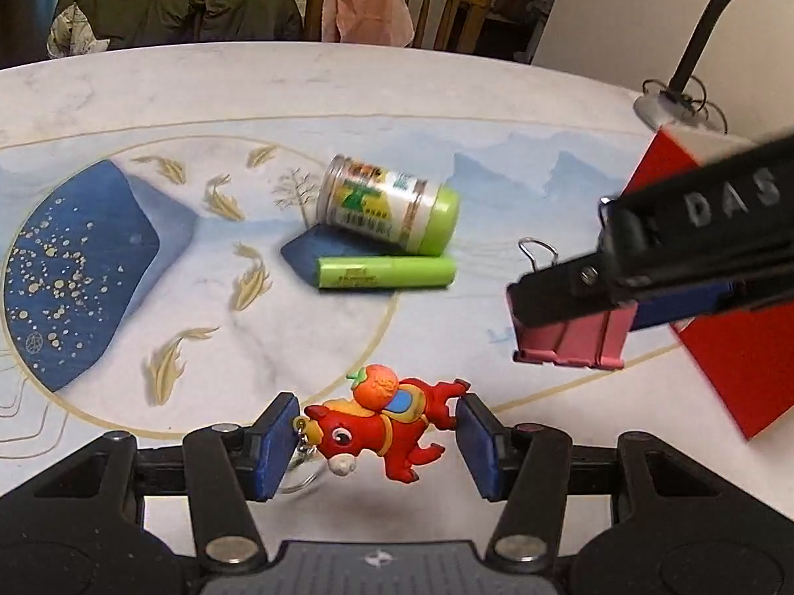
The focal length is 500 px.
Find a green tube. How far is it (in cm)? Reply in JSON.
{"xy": [385, 273], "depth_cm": 27.6}
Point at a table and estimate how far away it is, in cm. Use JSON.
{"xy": [316, 78], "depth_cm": 45.9}
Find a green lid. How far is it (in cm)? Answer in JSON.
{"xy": [441, 222], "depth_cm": 28.2}
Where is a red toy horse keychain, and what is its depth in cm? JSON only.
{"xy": [382, 427], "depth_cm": 13.6}
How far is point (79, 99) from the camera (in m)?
0.369
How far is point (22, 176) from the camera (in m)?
0.290
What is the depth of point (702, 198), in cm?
7.8
